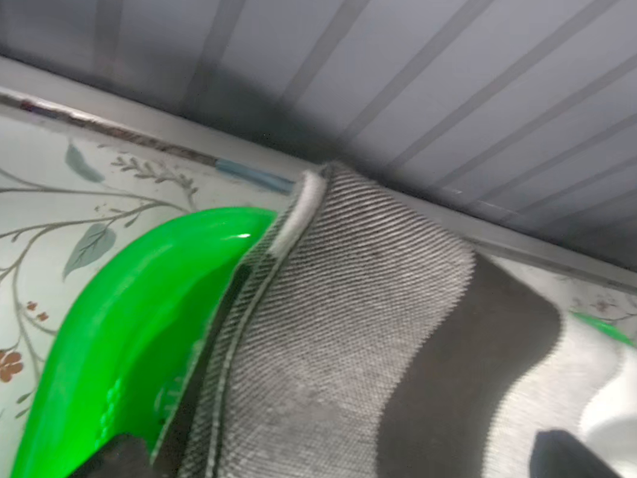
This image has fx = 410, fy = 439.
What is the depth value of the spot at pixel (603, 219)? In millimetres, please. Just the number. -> 428
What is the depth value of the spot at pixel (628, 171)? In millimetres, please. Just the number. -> 344
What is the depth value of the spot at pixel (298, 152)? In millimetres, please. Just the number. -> 334
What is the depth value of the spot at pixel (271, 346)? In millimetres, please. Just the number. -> 153
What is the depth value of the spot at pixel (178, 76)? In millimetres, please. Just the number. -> 262
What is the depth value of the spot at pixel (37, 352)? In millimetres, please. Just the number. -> 199
